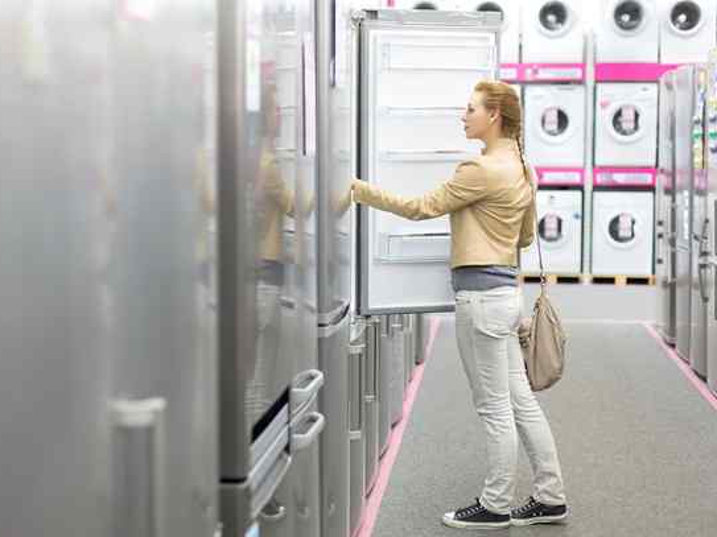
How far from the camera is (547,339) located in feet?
14.7

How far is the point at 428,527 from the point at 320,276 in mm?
1629

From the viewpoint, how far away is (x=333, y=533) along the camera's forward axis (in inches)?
147

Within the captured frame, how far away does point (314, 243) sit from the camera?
119 inches

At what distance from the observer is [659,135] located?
9.43m

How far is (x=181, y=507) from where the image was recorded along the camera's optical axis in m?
1.68

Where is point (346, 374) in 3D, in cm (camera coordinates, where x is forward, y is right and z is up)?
(370, -4, -34)

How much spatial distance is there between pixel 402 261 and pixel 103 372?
3.46 metres

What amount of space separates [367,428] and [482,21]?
1777 millimetres

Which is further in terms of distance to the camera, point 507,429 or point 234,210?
point 507,429

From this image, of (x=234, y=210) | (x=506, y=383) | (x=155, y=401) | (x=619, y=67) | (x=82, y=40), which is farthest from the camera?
(x=619, y=67)

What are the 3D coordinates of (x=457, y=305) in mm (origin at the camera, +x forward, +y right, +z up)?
(4314, 367, -137)

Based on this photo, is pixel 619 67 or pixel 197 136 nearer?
pixel 197 136

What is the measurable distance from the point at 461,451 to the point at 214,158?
4.07 metres

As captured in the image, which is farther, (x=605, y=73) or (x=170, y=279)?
(x=605, y=73)

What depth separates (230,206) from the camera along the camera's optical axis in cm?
194

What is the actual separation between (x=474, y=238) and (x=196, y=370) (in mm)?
2596

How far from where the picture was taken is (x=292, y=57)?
99.1 inches

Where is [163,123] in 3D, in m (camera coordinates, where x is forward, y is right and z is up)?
(1.52, -0.26, 0.19)

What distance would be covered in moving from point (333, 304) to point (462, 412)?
3343mm

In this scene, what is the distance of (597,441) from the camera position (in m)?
5.87

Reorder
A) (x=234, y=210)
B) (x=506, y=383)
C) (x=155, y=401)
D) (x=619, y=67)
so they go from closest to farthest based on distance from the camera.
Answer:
(x=155, y=401), (x=234, y=210), (x=506, y=383), (x=619, y=67)

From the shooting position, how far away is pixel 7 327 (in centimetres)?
110
